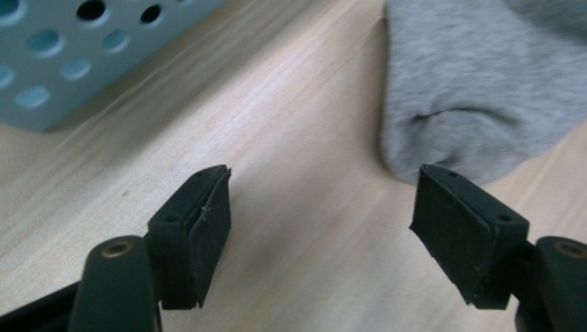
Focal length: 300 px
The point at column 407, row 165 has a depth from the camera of 4.8 in.
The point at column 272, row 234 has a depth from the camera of 4.8 in.
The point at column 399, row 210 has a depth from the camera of 5.3 in.
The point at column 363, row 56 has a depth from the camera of 5.6 in.
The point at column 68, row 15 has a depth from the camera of 3.1 in.
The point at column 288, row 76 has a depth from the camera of 5.2 in.
